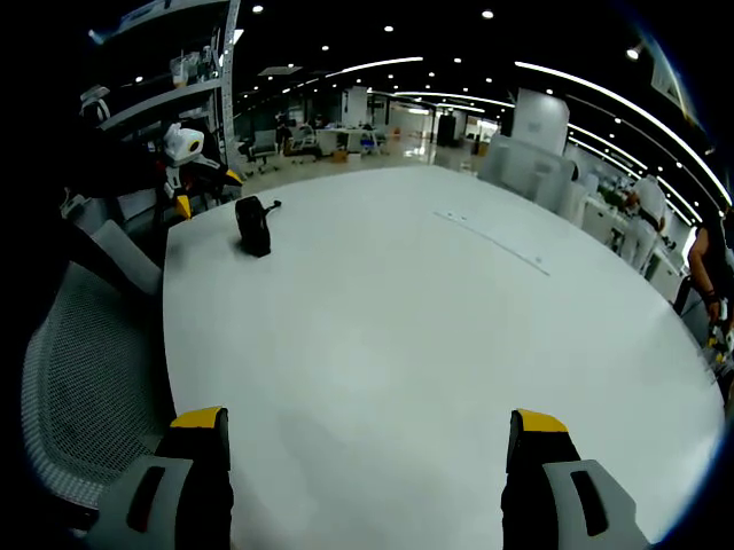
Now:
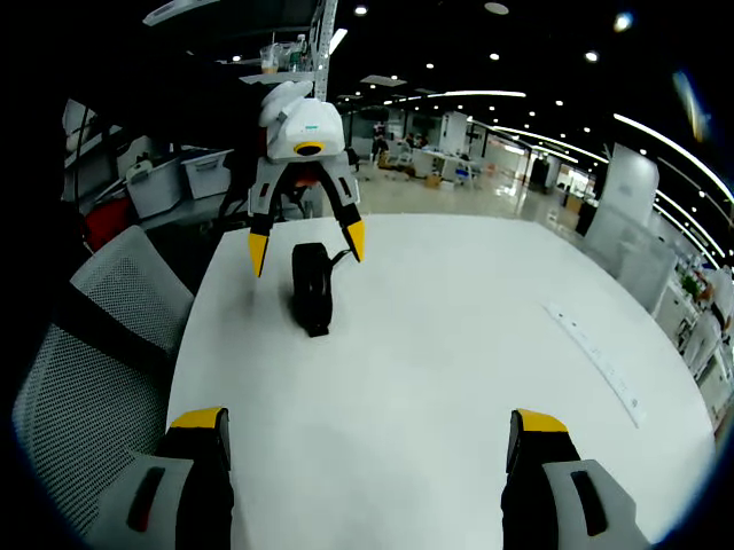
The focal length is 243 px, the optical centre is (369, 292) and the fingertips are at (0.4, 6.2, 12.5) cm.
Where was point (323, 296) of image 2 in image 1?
[263, 229]
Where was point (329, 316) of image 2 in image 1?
[269, 242]
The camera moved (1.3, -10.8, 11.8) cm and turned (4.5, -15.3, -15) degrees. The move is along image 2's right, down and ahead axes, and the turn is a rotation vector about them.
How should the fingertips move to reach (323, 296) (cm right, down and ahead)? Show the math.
In image 1: (263, 229)
Lens distortion: too large to triangulate
Depth ~ 28.0 cm
Right of the camera = (x - centre x) * depth / focal length = (323 - 369) * 28.0 / 243 = -5.3 cm
Down from the camera = (y - centre y) * depth / focal length = (296 - 292) * 28.0 / 243 = 0.5 cm
From the fingertips = (right, down, depth) - fingertips = (-5.3, 0.5, 28.0) - (0.4, 6.2, 12.5) = (-5.7, -5.7, 15.5) cm
If I closed now, would that point be between the fingertips? no
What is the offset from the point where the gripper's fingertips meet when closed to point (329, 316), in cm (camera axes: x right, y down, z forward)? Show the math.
In image 1: (269, 242)
Lens distortion: too large to triangulate
Depth ~ 28.5 cm
Right of the camera = (x - centre x) * depth / focal length = (329 - 369) * 28.5 / 243 = -4.7 cm
Down from the camera = (y - centre y) * depth / focal length = (316 - 292) * 28.5 / 243 = 2.8 cm
From the fingertips = (right, down, depth) - fingertips = (-4.7, 2.8, 28.5) - (0.4, 6.2, 12.5) = (-5.1, -3.4, 16.0) cm
If I closed now, would that point be between the fingertips? no
